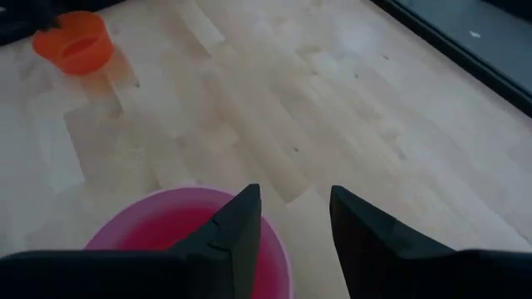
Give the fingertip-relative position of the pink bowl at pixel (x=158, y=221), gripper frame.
Left 102 mm; down 77 mm; forward 94 mm
